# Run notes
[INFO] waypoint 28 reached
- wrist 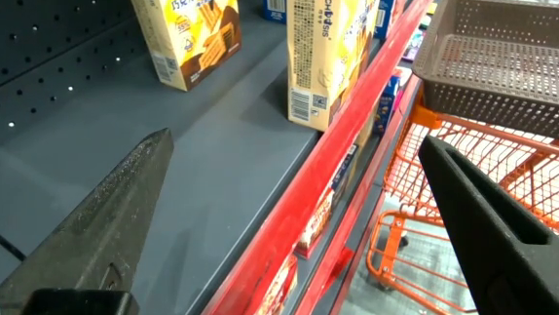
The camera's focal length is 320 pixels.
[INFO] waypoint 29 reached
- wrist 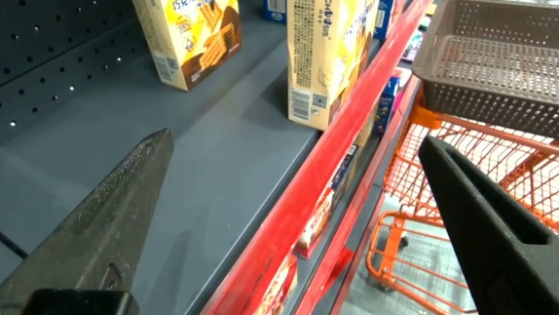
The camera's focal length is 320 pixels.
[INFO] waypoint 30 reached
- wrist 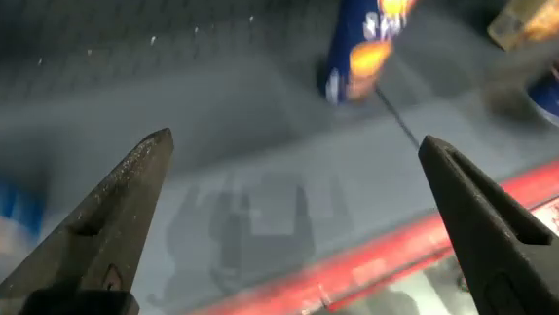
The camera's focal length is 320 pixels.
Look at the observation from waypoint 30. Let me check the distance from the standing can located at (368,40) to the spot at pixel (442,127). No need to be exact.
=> The distance is about 6 inches.
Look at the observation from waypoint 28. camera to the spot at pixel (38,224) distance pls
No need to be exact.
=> 11 inches from the camera.
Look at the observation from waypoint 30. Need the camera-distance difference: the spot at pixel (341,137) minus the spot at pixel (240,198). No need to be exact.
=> 2 inches behind.
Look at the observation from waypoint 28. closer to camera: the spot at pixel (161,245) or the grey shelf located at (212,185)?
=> Looks like the spot at pixel (161,245).
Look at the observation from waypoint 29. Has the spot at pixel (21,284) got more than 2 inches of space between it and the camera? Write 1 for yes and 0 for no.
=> 1
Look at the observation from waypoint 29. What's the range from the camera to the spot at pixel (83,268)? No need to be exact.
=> Close to 3 inches.
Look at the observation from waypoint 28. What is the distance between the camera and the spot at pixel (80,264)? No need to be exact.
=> Around 3 inches.
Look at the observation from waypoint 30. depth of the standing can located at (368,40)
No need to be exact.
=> Estimated at 12 inches.
